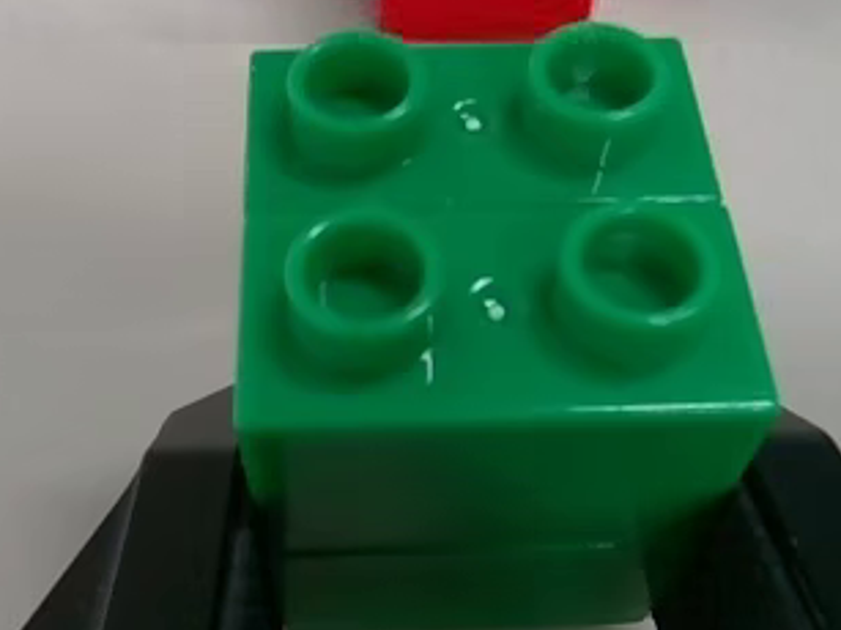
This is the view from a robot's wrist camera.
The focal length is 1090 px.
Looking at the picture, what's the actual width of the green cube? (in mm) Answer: 33mm
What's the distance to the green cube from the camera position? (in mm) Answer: 69mm
